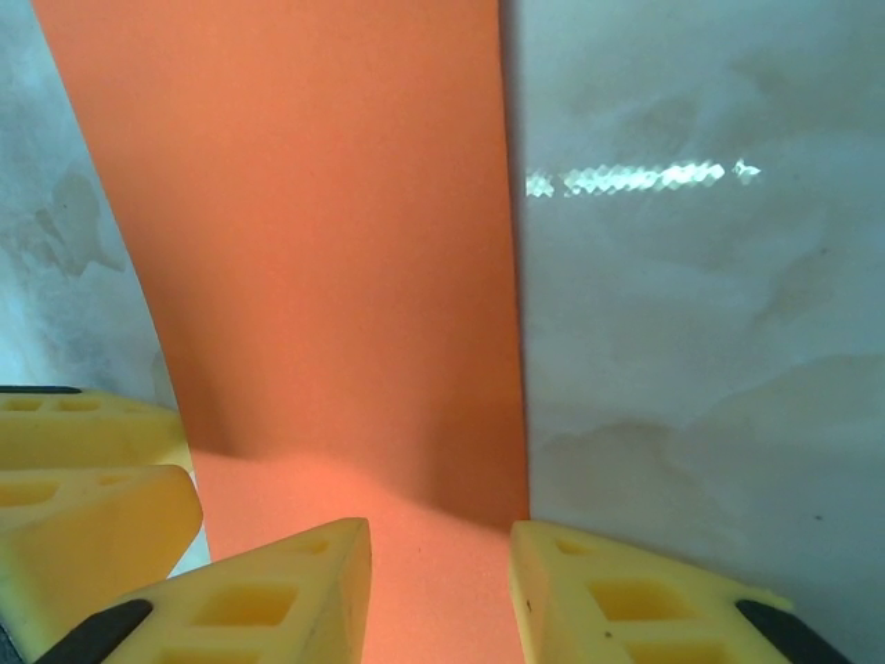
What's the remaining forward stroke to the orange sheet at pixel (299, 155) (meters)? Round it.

0.03

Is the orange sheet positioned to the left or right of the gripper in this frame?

left

